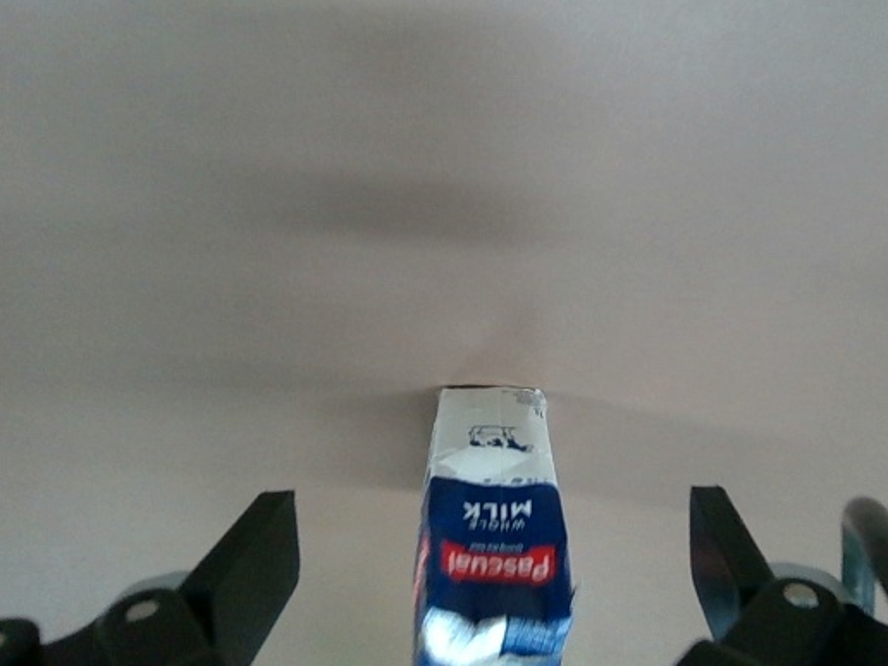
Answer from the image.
Query: fingertips to the carton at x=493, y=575, full move in tool frame pls
Reply in plain English.
Result: To get to the carton: 0.9 centimetres left, 10.5 centimetres down and 13.3 centimetres forward.
